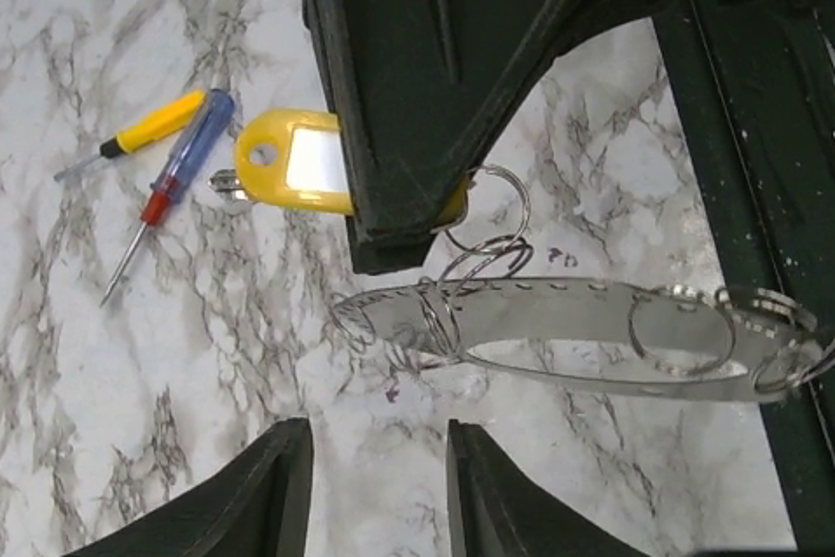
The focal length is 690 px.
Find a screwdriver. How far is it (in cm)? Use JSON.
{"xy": [212, 119], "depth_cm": 53.3}
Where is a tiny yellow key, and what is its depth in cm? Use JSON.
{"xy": [289, 158], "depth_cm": 13.9}
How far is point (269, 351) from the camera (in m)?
0.47
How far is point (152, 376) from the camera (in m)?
0.50
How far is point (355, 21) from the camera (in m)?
0.13
